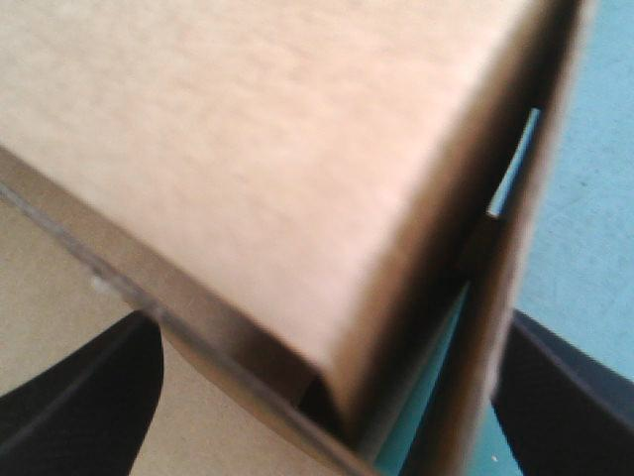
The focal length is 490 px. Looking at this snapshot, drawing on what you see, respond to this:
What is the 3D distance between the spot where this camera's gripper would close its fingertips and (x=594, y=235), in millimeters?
181

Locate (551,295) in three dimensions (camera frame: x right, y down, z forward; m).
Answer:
(0.112, 0.038, 0.235)

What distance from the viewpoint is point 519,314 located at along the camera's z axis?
114 millimetres

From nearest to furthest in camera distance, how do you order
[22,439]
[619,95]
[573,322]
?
[22,439]
[573,322]
[619,95]

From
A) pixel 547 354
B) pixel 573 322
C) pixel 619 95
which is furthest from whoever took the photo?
pixel 619 95

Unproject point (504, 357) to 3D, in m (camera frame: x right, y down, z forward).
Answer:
(0.043, 0.032, 0.111)

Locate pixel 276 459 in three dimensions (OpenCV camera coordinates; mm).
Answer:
(-18, 114, 229)

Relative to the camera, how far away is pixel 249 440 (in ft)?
0.768

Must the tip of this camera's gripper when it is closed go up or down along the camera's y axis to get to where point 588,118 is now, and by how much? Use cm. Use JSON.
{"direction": "up", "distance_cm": 8.3}

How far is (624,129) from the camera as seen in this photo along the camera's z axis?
25.6 cm

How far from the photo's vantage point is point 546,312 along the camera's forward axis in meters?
0.233

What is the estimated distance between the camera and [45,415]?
0.247 feet

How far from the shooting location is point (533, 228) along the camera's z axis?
9.67 inches

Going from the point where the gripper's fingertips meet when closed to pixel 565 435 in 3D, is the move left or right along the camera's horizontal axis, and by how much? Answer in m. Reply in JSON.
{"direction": "right", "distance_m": 0.043}

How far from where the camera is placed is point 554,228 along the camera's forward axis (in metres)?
0.245

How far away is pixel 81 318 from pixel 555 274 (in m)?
0.248

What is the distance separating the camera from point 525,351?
102 mm

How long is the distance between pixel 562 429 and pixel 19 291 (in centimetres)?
29.0

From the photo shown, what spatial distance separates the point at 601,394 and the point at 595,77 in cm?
23.9

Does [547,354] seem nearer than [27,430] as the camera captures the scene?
No

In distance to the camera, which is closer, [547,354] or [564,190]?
[547,354]

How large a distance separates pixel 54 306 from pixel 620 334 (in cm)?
28.9

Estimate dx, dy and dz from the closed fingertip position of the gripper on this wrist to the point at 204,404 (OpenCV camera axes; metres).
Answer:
(-0.056, 0.061, 0.121)

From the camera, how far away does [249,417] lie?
9.37 inches

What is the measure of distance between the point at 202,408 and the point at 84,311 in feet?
0.289

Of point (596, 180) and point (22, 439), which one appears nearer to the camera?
point (22, 439)
